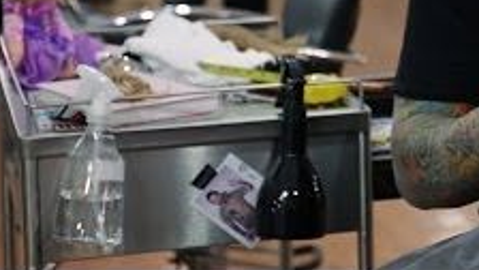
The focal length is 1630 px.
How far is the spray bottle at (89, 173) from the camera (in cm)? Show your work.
Opposite edges: (94, 67), (87, 256)
Actual size ≈ 28.0 cm
Size in pixels = √((94 − 87)² + (256 − 67)²) = 189 px
Depth = focal length × actual size ÷ size in pixels = 1630 × 28.0 ÷ 189 = 241.5 cm
